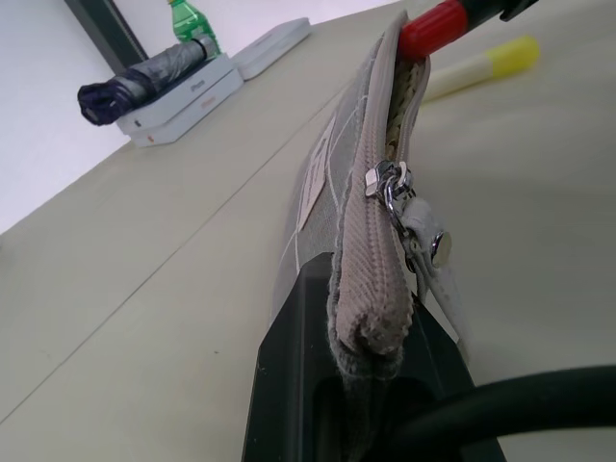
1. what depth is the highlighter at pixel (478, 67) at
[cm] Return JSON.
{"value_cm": 29}
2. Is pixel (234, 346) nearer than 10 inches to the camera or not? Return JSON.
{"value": true}
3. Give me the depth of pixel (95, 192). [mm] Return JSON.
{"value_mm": 494}
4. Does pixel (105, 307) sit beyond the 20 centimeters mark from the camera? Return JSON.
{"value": true}
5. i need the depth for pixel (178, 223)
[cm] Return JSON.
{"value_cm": 32}
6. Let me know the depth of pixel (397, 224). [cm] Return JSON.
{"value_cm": 7}
